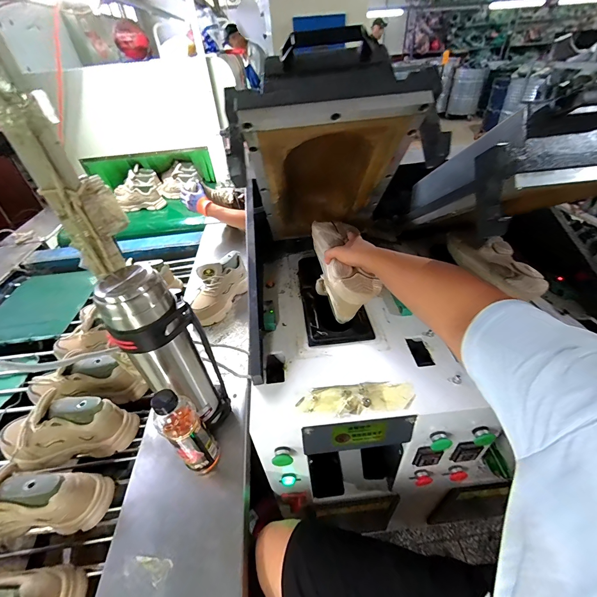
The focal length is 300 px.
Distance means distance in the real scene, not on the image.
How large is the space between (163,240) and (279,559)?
1.331 m

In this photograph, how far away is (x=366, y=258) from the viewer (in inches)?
22.01

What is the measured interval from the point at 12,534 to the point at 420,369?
0.844 meters

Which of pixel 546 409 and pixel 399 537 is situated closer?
pixel 546 409

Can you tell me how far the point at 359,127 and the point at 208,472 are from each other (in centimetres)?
70.3

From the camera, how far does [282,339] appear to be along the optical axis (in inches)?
26.61

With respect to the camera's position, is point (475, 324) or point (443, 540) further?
point (443, 540)

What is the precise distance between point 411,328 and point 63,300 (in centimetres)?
138.9

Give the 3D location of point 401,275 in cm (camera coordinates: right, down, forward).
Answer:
(16.9, -3.8, 48.7)

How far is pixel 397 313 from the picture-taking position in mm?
711

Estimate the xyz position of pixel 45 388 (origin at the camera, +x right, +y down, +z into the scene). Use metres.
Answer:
(-0.636, 0.227, 0.748)

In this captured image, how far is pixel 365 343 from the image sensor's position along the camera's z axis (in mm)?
647

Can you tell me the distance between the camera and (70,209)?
1.477ft

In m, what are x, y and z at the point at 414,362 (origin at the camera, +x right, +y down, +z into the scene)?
(0.239, 0.132, 0.612)

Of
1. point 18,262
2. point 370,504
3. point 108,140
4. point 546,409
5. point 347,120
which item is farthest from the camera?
point 108,140

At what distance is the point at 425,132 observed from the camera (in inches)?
18.05

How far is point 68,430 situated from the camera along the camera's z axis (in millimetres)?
640

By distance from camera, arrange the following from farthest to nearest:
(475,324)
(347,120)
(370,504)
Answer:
(370,504) > (347,120) > (475,324)

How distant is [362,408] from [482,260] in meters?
0.467

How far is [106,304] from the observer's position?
17.17 inches

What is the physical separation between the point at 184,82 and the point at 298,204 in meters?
1.439

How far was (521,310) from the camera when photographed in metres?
0.323

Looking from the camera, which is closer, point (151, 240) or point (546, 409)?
point (546, 409)
